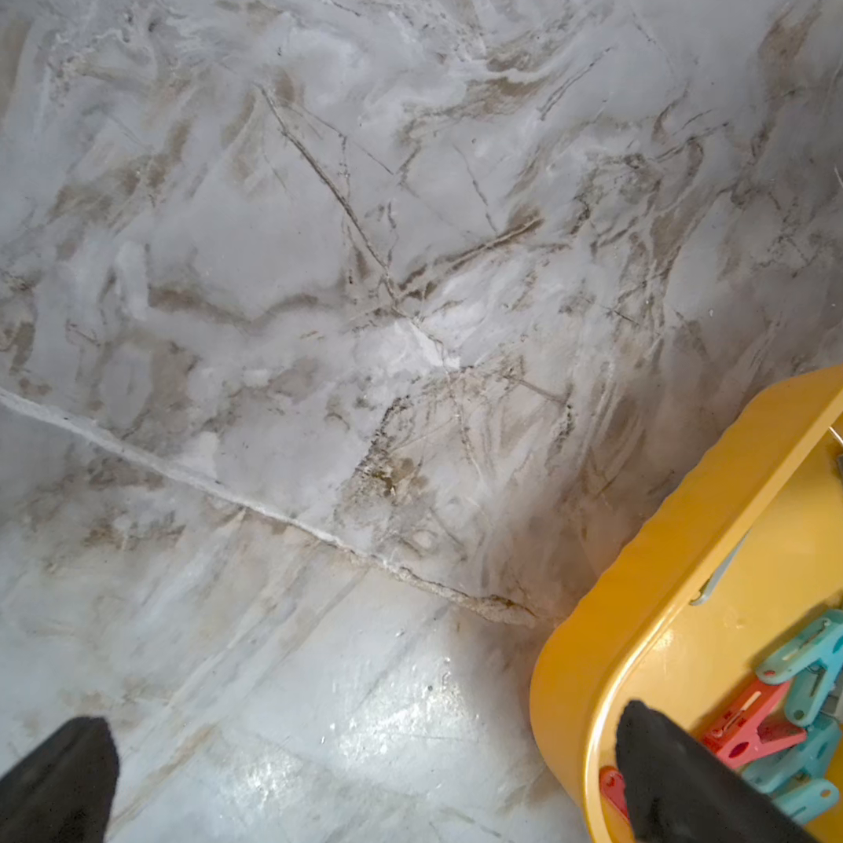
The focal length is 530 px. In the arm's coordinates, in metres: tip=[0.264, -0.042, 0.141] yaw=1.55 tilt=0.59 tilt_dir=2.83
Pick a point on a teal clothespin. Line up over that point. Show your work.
Teal clothespin: pixel (808, 760)
Where the gripper would land: (312, 596)
Offset right in the picture ~ 0.233 m
Offset up in the picture ~ -0.079 m
Picture right, in the arm's axes = (cos(yaw), sin(yaw)) = (cos(1.55), sin(1.55)) = (0.021, 1.000)
Picture up, in the arm's axes = (-sin(yaw), cos(yaw)) = (-1.000, 0.021)
Move = offset right * picture right + offset up * picture up = 0.233 * (0.021, 1.000) + (-0.079) * (-1.000, 0.021) = (0.084, 0.231) m
Target = tip + move = (0.264, -0.042) + (0.084, 0.231) = (0.348, 0.189) m
Length of the move = sqrt(0.084**2 + 0.231**2) = 0.246 m
Lined up already (within 0.02 m)? 0.246 >= 0.02, so no
